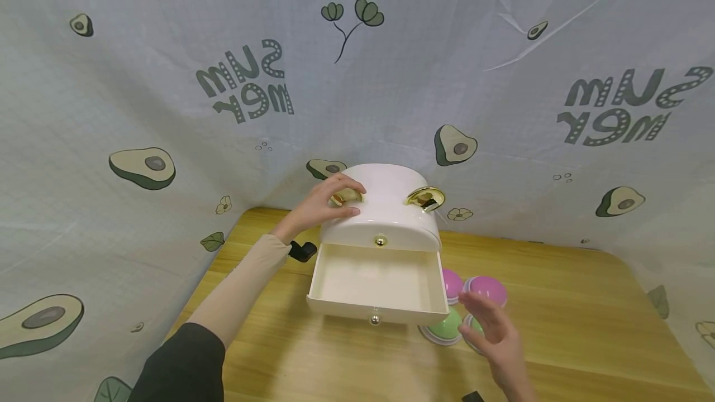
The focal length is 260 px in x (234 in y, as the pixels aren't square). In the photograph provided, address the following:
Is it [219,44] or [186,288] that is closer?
[219,44]

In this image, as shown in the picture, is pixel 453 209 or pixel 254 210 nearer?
pixel 453 209

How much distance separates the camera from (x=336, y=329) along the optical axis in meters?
0.530

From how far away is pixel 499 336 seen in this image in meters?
0.376

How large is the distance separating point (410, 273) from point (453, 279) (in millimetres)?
131

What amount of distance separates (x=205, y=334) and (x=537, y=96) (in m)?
0.602

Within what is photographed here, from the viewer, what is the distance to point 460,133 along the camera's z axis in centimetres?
46.9

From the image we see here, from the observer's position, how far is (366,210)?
51.3 cm

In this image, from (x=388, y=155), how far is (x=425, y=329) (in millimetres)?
393

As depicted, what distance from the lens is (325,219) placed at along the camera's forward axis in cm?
41.3

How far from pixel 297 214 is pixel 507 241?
1.886 ft

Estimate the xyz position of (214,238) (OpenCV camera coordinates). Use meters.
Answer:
(-0.321, 0.101, 0.631)

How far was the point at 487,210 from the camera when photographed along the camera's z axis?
613mm

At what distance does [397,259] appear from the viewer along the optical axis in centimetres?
53.2

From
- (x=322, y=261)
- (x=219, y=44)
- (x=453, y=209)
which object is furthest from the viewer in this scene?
(x=453, y=209)

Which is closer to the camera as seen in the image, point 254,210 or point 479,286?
point 479,286

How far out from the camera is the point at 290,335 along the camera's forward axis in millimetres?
519

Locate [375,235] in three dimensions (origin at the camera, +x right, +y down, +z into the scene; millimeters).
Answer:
(50, 67, 449)

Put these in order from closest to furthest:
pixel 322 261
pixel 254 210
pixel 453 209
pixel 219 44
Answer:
pixel 219 44, pixel 322 261, pixel 453 209, pixel 254 210

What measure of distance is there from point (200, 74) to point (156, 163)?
6.94 inches

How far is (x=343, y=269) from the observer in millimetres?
510

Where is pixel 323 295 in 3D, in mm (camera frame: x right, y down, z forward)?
(-41, 189, 469)

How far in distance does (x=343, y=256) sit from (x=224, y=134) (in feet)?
1.143
